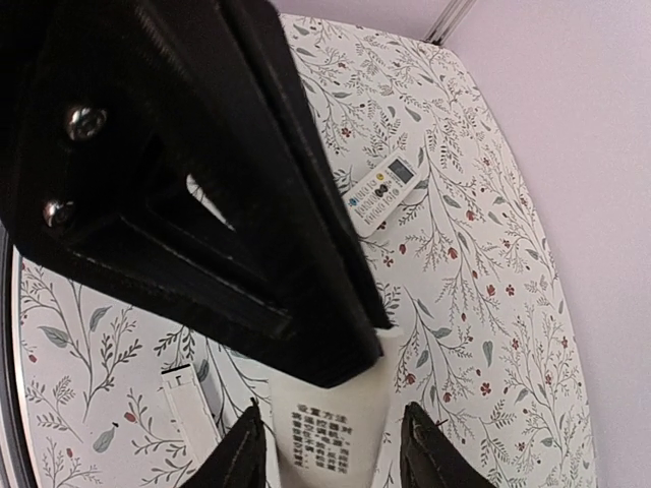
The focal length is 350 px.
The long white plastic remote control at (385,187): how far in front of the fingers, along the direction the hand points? around 0.307 meters
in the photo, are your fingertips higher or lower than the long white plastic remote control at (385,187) lower
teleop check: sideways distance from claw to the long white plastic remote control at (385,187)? 0.065 meters right
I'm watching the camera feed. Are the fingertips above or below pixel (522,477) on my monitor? above
